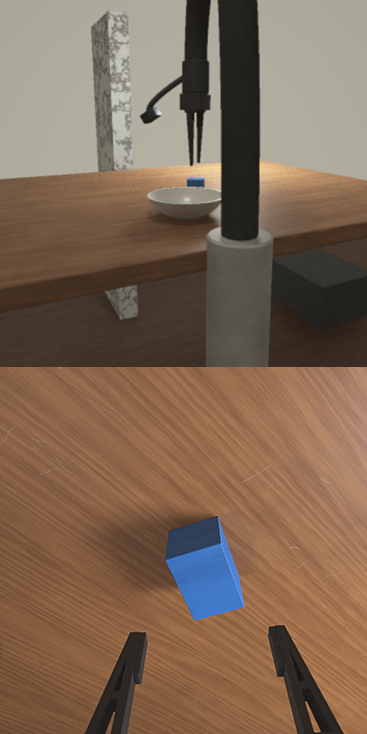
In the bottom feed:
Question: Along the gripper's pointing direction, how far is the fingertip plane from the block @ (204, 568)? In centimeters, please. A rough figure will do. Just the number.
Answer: 3

